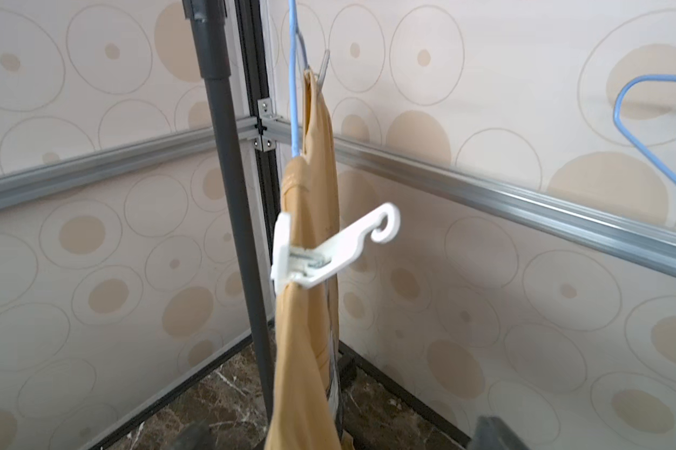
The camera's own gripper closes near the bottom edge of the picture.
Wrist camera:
In the gripper's frame, what is the left/right and up/down move toward the white pin at 326,252 in mm?
Move 8 millimetres to the left and 14 millimetres up to align with the white pin at 326,252.
distance from camera to the white pin at 326,252 in mm?
Somewhere near 150 millimetres.
